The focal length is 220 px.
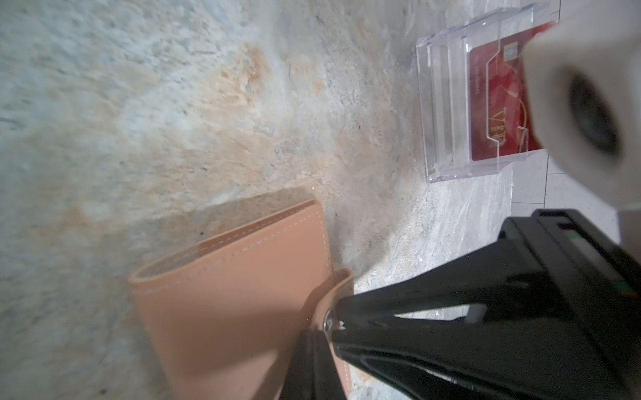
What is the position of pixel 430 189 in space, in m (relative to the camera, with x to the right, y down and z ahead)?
(0.108, -0.017, 0.202)

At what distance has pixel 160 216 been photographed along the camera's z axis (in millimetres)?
70

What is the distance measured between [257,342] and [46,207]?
7.3 centimetres

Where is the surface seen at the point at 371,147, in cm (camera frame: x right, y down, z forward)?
(3.8, -3.6, 13.9)

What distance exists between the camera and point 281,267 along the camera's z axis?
3.65 inches

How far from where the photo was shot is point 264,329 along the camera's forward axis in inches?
3.50

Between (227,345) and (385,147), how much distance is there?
5.33 inches

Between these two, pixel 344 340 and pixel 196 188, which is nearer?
pixel 196 188

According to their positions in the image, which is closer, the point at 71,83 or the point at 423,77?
the point at 71,83

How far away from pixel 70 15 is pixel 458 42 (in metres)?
0.216

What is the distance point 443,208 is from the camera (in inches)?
8.96

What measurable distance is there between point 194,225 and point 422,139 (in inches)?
7.07

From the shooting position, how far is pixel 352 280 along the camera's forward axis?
0.422 feet

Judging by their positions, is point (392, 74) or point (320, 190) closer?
point (320, 190)

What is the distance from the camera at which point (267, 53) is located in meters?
0.089

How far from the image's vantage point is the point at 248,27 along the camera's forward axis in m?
0.084

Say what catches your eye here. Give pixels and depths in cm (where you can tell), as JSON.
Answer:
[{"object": "red credit card", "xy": [499, 103], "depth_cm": 16.9}, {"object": "clear plastic box", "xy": [447, 114]}]

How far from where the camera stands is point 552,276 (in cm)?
7.6
